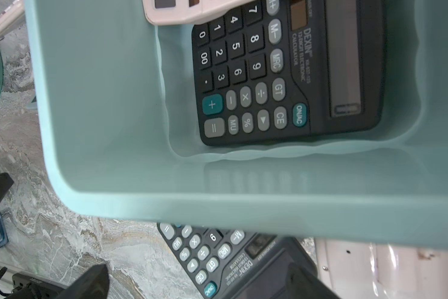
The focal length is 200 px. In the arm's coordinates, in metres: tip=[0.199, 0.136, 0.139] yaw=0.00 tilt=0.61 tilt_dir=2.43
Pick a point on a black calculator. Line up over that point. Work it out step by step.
Black calculator: at (287, 58)
Spot straight below the gripper: (251, 211)
Gap right in the image ≈ 0.026 m
Gap up in the image ≈ 0.119 m
Image right, in the arm's axes = (cos(yaw), sin(yaw)) = (cos(0.00), sin(0.00)) = (1.000, 0.000)
Image up, in the arm's axes = (-sin(yaw), cos(yaw)) = (0.000, 1.000)
Move = gap right * image right + gap up * image up = 0.026 * (1.000, 0.000) + 0.119 * (0.000, 1.000) = (0.026, 0.119) m
Goal = tip + move = (0.199, 0.136) + (0.026, 0.119) = (0.225, 0.255) m
Distance to move = sqrt(0.026^2 + 0.119^2) = 0.122 m
Lined up to begin with (within 0.02 m)? 0.122 >= 0.02, so no
